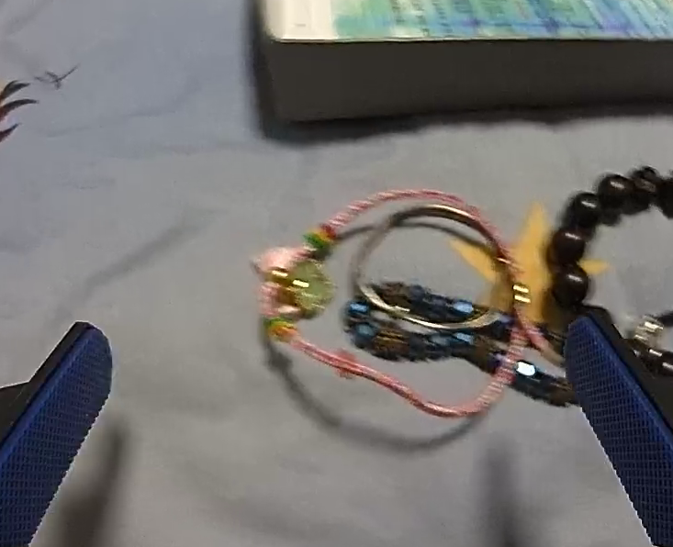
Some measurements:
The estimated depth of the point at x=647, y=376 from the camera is 8.7 cm.
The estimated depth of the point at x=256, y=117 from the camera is 20.6 cm.
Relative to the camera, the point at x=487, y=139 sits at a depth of 19.7 cm.
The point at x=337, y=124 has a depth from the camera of 20.2 cm.
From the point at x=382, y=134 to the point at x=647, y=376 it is 13.6 cm.
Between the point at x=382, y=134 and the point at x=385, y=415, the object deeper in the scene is the point at x=382, y=134.
